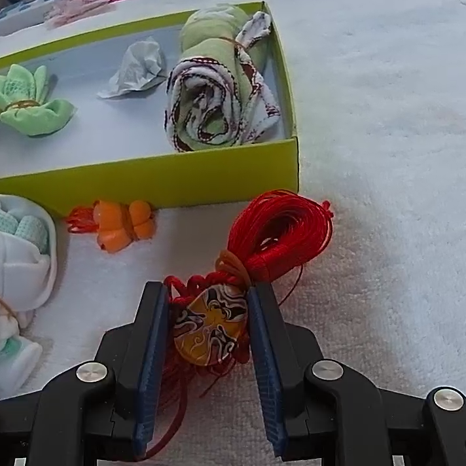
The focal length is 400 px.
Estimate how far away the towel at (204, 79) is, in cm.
18.5
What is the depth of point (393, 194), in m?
0.17
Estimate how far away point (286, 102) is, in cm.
17.8
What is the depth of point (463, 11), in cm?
27.1
